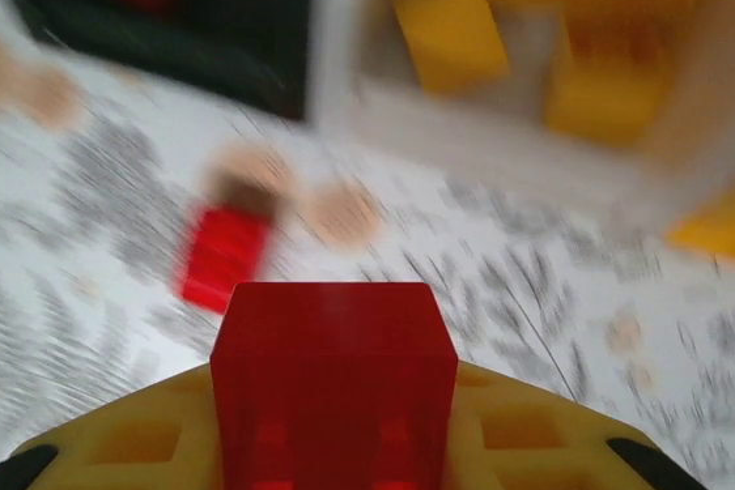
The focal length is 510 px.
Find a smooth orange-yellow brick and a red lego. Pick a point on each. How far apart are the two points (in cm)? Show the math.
Smooth orange-yellow brick: at (445, 18), depth ~ 18.6 cm
Red lego: at (335, 373), depth ~ 6.4 cm
Gap in the image plane ~ 9.6 cm
Depth gap = 18.6 - 6.4 = 12.2 cm
Distance = sqrt(gap in the image plane**2 + depth gap**2) = sqrt(9.6**2 + 12.2**2) = 15.5 cm
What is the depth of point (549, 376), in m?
0.20
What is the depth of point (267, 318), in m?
0.07
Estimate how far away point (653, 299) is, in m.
0.20
